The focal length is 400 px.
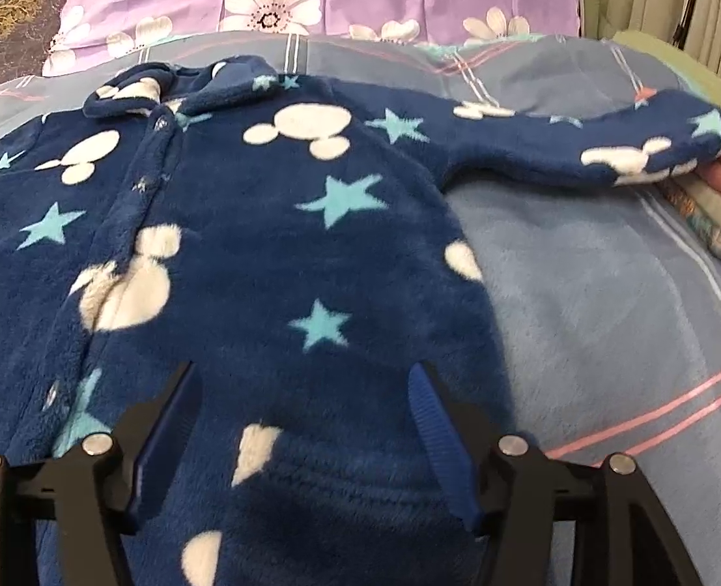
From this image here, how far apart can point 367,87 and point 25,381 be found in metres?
0.36

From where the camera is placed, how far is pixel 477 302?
0.18m

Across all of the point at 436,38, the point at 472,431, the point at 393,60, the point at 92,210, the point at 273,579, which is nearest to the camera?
the point at 472,431

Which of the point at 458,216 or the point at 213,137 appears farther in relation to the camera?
the point at 213,137

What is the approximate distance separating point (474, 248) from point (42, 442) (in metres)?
0.24

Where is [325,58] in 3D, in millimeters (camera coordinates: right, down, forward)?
(-42, -345, 518)

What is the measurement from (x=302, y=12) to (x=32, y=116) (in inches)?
24.89

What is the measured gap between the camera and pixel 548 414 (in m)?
0.16

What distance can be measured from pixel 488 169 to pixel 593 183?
0.08 m

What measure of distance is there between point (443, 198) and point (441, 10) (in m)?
0.84

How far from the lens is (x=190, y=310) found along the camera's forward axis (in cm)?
17.8

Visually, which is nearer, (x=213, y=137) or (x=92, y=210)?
(x=92, y=210)

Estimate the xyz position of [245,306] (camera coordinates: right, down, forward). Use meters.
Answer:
(-0.054, 0.007, 0.182)

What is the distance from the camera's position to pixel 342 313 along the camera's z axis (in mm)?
179

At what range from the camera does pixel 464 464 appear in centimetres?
7.5

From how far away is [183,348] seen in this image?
0.16m

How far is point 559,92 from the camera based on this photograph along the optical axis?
1.654ft

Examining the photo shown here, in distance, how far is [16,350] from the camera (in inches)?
5.74

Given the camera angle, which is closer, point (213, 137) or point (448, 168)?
point (448, 168)

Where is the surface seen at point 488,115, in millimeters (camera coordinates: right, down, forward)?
(121, -157, 324)

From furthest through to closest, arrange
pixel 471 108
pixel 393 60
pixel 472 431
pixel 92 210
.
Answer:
1. pixel 393 60
2. pixel 471 108
3. pixel 92 210
4. pixel 472 431

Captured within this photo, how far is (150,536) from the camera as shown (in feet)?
0.36

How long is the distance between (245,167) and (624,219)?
10.96 inches
